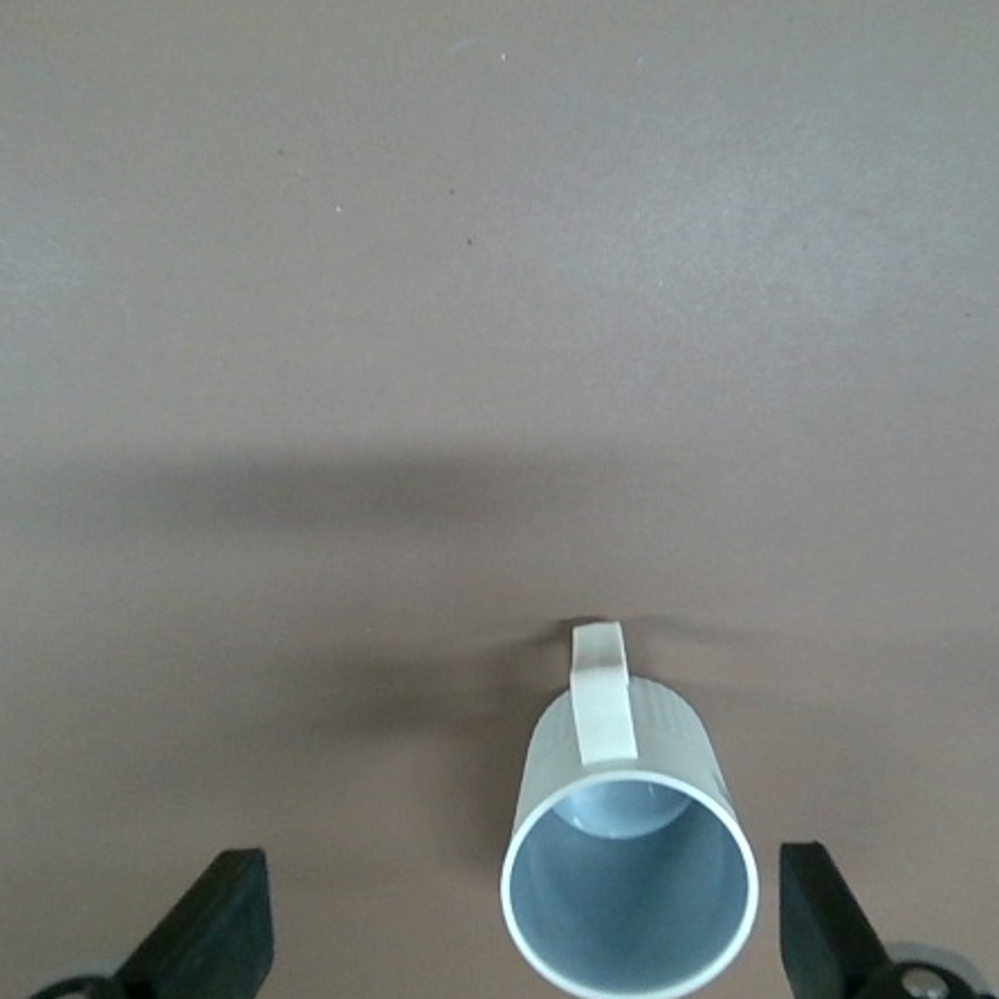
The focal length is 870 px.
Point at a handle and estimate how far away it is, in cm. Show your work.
Pixel: (602, 685)
Edges: (571, 696), (629, 690)
Size in pixels = sqrt((629 - 571)**2 + (696 - 690)**2) = 58 px
True size ~ 1.9 cm
Distance = focal length * true size / size in pixels = 870 * 1.9 / 58 = 28.5 cm
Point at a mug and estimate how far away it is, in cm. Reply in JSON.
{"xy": [627, 865], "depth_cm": 35.1}
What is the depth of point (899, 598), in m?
0.345
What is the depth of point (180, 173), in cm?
31.4
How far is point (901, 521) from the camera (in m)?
0.339
